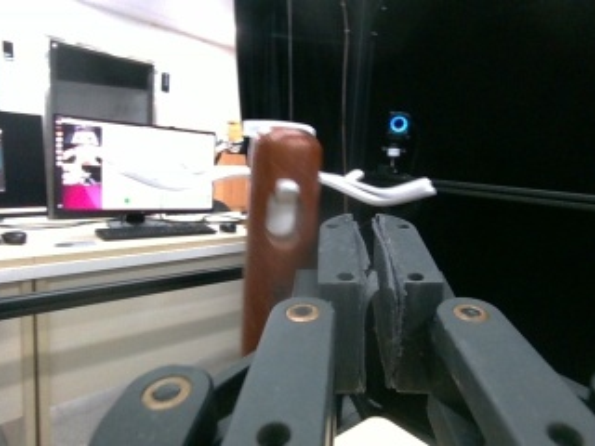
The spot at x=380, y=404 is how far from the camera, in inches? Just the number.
58.5
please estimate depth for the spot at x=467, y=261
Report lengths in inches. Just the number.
48.3
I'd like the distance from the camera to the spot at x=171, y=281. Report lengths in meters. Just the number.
1.074
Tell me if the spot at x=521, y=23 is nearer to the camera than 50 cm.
no
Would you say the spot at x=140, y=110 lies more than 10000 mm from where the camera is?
no
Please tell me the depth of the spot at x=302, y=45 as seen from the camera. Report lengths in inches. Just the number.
56.2
